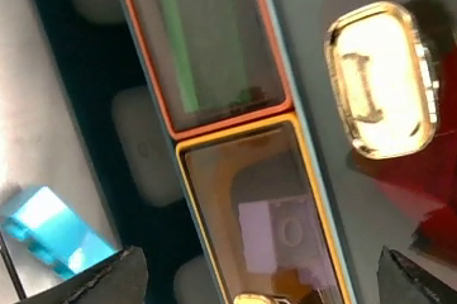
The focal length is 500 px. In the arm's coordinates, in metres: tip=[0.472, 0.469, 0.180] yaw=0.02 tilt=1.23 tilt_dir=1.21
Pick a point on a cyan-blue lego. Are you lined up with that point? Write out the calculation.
Cyan-blue lego: at (37, 219)
Where the gripper would land if lowered vertically: (62, 270)
Error right in the picture ≈ -0.019 m
Error up in the picture ≈ 0.022 m
Picture right, in the arm's axes = (cos(yaw), sin(yaw)) = (cos(0.02), sin(0.02)) = (1.000, 0.020)
Picture up, in the arm's axes = (-sin(yaw), cos(yaw)) = (-0.020, 1.000)
Move = error right × picture right + error up × picture up = -0.019 × (1.000, 0.020) + 0.022 × (-0.020, 1.000) = (-0.019, 0.022) m
Goal = tip + move = (0.472, 0.469) + (-0.019, 0.022) = (0.453, 0.491) m
Length of the move = √((-0.019)² + 0.022²) = 0.029 m
Lined up (within 0.02 m)? 0.029 ≥ 0.02, so no
